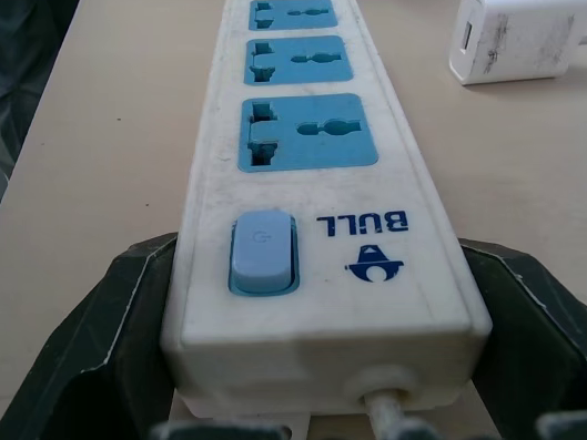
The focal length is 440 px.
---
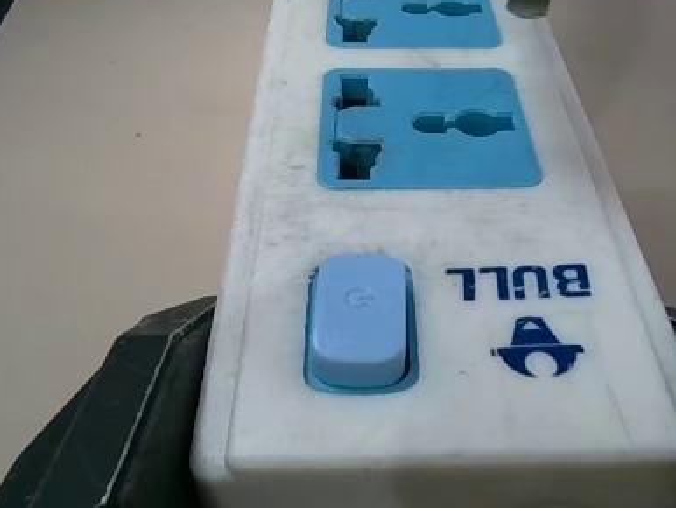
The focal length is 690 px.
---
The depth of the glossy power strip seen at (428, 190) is 93 mm.
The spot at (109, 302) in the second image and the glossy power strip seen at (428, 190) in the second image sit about 56 mm from each other.
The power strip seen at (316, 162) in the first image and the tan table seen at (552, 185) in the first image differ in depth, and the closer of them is the power strip.
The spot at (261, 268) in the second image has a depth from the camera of 83 mm.
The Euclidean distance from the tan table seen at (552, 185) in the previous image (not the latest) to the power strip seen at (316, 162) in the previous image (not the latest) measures 75 mm.
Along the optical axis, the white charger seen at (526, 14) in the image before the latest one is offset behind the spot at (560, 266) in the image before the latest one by 32 mm.
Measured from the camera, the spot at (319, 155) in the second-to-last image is 97 mm away.
